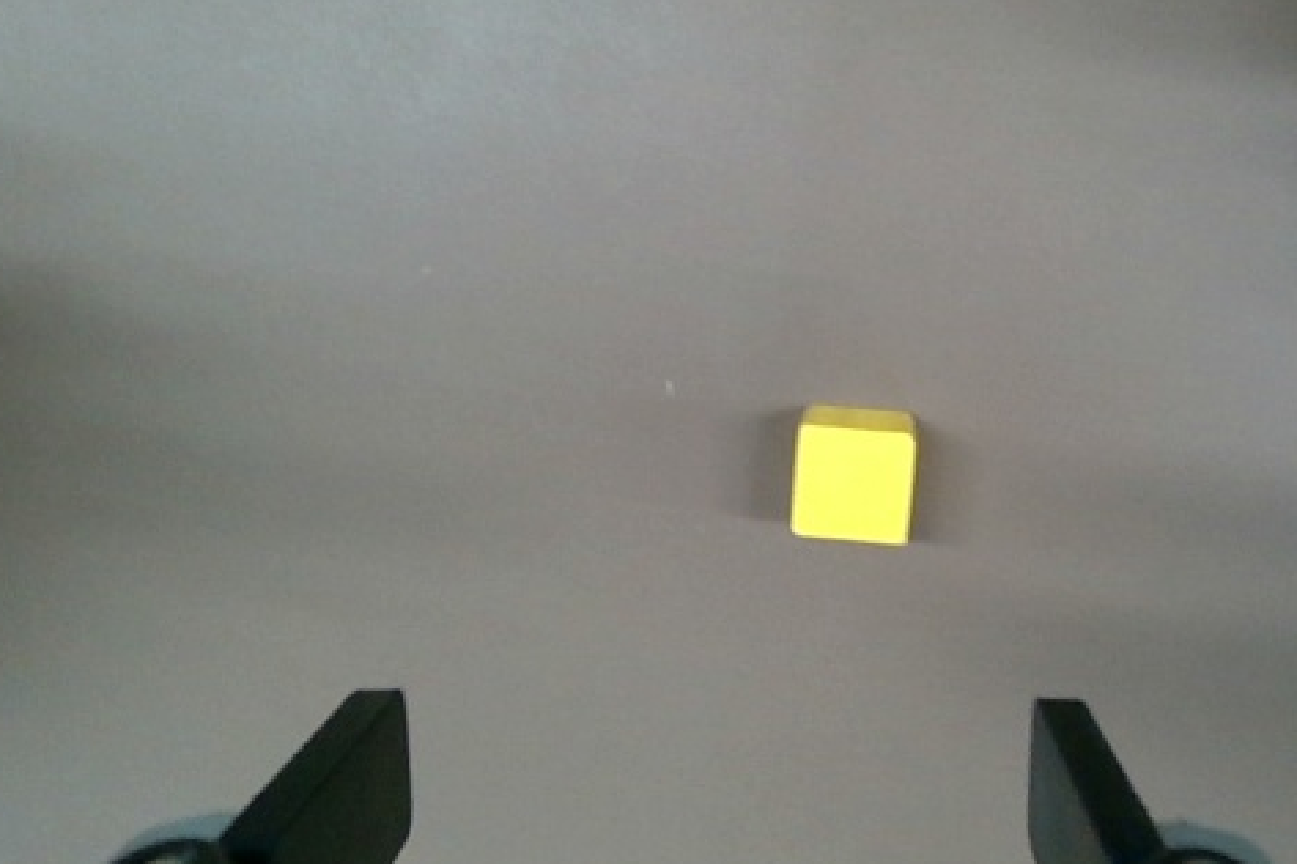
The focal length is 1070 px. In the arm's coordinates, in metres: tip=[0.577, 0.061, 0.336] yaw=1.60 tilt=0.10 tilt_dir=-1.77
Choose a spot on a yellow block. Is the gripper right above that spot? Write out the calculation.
Yellow block: at (856, 451)
Going straight down, the gripper lands at: (837, 398)
Offset right in the picture ≈ 0.010 m
Offset up in the picture ≈ -0.014 m
Picture right, in the arm's axes = (cos(yaw), sin(yaw)) = (cos(1.60), sin(1.60)) = (-0.029, 1.000)
Picture up, in the arm's axes = (-sin(yaw), cos(yaw)) = (-1.000, -0.029)
Move = offset right · picture right + offset up · picture up = 0.010 · (-0.029, 1.000) + (-0.014) · (-1.000, -0.029) = (0.014, 0.010) m
Goal = tip + move = (0.577, 0.061) + (0.014, 0.010) = (0.591, 0.071) m
Distance to move = √(0.014² + 0.010²) = 0.017 m
Lined up (within 0.02 m)? 0.017 < 0.02, so yes
